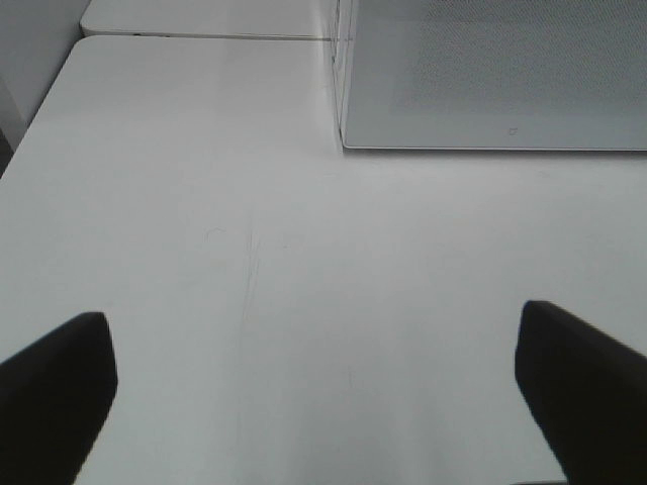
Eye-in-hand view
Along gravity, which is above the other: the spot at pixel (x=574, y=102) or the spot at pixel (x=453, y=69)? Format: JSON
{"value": "spot at pixel (x=453, y=69)"}

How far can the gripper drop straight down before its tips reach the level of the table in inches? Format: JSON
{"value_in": 9.6}

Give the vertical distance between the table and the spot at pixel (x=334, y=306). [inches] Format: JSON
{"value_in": 0.0}

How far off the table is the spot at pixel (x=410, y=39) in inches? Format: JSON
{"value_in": 5.3}

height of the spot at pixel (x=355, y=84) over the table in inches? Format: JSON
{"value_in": 3.5}

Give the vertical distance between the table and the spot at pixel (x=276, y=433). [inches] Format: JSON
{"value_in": 0.0}

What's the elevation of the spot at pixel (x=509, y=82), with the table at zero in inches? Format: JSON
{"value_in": 3.6}

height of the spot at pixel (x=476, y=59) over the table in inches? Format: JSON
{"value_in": 4.5}

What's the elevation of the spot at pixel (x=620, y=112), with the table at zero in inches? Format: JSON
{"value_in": 2.3}

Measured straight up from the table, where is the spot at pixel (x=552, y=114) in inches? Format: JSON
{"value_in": 2.1}

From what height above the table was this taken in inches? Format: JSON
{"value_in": 14.0}

